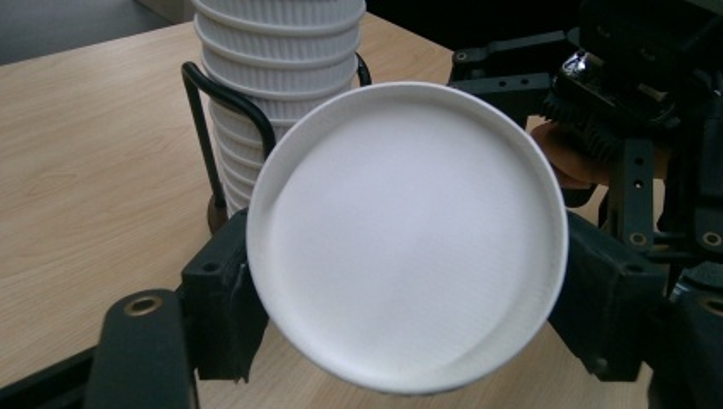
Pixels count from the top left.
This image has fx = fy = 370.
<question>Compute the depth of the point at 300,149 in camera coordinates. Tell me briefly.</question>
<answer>I'd estimate 78 millimeters.</answer>
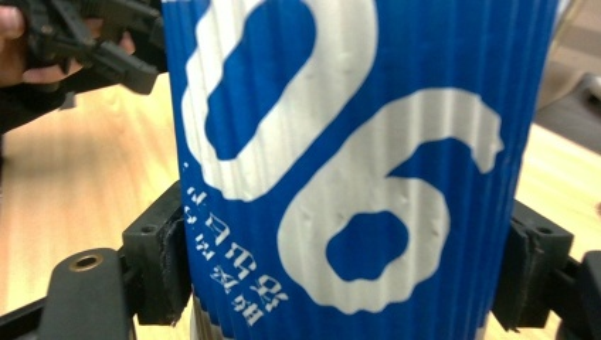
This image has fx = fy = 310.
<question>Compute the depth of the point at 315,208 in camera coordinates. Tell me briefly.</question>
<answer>I'd estimate 49 millimeters.</answer>
